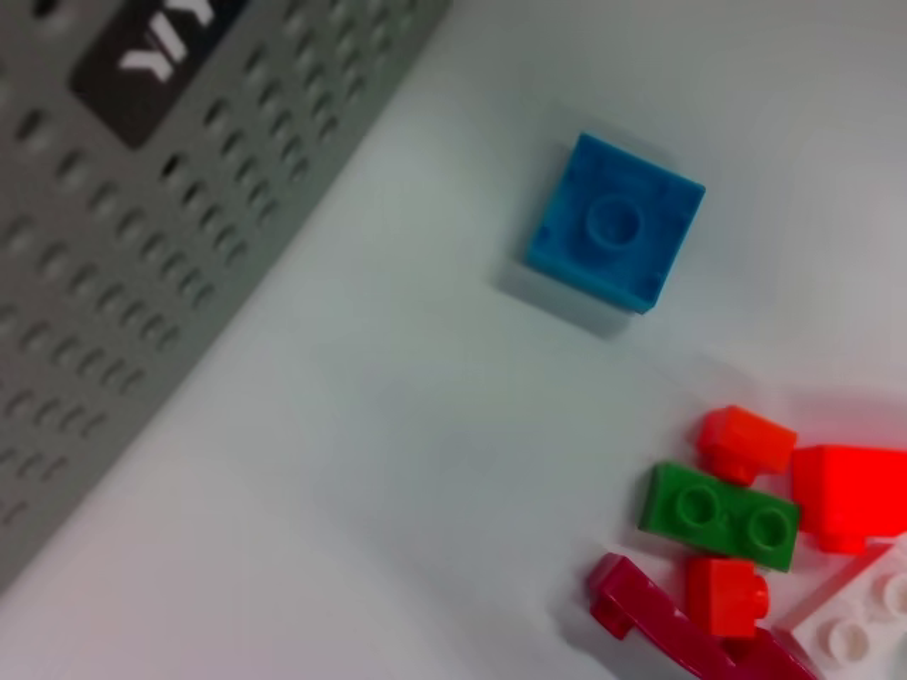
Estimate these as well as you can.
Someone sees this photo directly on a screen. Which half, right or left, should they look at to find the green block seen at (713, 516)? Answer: right
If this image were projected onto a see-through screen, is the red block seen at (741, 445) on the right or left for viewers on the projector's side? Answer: right
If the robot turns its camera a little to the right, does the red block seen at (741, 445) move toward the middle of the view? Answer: yes
